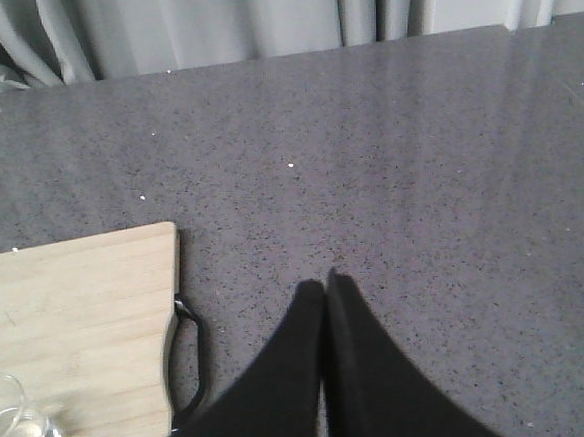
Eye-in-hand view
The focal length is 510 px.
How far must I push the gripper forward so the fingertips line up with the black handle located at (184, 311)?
244 millimeters
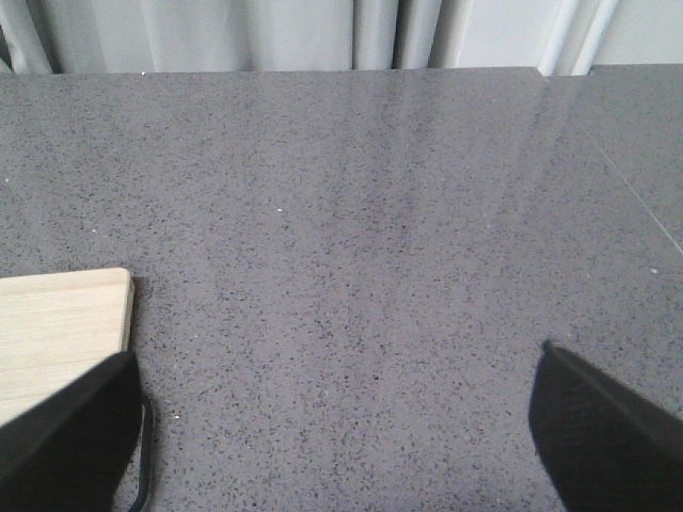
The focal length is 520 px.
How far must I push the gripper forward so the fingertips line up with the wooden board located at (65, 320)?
218 millimeters
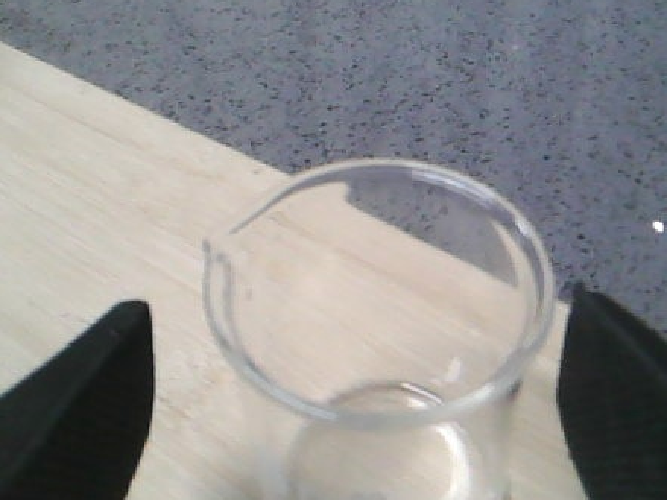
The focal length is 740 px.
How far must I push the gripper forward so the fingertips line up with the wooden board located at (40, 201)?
93 millimeters
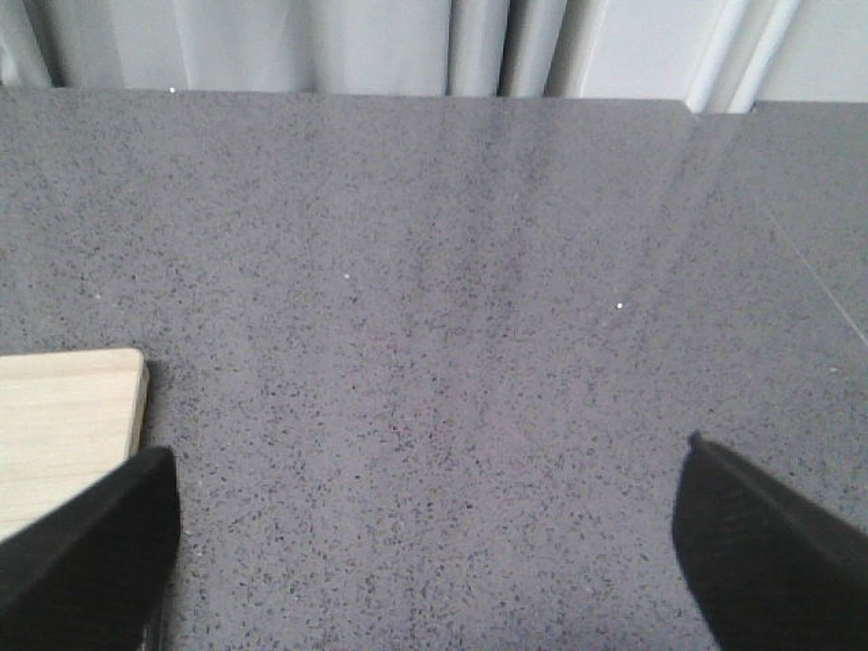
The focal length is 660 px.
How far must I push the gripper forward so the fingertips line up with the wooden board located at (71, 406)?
206 millimeters
